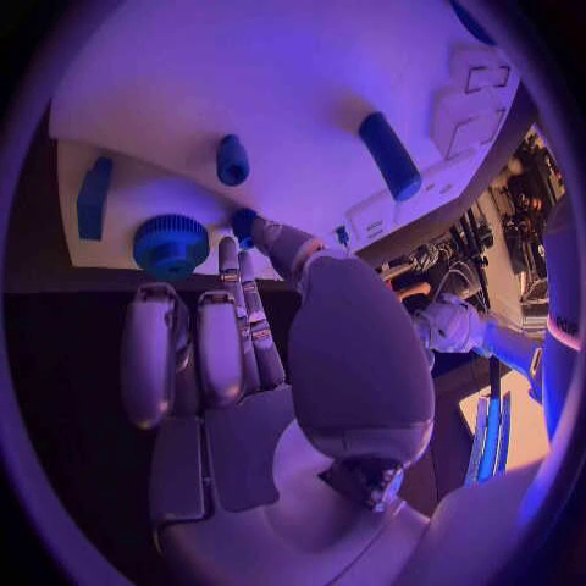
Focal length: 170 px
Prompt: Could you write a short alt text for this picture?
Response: A robot hand reaches toward blue parts on a white surface under purple-tinted light.

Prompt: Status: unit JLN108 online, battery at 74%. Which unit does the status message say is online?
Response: JLN108

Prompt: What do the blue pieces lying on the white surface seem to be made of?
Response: Probably plastic

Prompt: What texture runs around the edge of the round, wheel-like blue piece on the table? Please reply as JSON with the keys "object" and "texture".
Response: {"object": "round blue piece", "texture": "ridged"}

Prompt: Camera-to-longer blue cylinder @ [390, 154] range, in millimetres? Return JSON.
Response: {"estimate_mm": 57}

